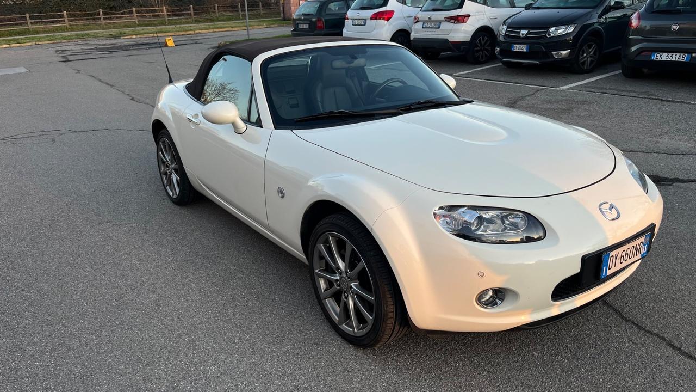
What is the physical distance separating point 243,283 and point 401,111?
149cm

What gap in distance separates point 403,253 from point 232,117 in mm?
1541

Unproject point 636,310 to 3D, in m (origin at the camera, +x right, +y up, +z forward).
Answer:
(1.59, -0.63, 3.07)

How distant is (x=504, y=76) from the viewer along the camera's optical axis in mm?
10461

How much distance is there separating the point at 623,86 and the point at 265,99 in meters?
7.33

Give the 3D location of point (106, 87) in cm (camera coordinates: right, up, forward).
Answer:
(-499, 224, 1146)

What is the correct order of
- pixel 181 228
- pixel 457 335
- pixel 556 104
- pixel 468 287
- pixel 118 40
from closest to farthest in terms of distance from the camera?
pixel 468 287
pixel 457 335
pixel 181 228
pixel 556 104
pixel 118 40

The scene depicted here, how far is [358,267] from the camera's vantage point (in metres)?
2.70

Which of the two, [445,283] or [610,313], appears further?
[610,313]

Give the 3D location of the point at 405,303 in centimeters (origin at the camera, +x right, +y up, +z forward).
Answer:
(26, -48, 249)

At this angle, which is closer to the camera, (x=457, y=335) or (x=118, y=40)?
(x=457, y=335)

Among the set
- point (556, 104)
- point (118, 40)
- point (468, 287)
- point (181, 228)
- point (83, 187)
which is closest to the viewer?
point (468, 287)

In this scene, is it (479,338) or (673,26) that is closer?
(479,338)

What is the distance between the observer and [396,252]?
2426 millimetres

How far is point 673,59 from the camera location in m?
8.22

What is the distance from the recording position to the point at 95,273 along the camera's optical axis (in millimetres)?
3760

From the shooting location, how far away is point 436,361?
108 inches

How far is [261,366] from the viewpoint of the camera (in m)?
2.75

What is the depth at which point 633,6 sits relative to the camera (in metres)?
10.5

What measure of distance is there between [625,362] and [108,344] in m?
2.62

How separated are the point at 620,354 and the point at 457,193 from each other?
1.19 m

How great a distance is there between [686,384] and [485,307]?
38.8 inches

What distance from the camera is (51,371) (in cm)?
275
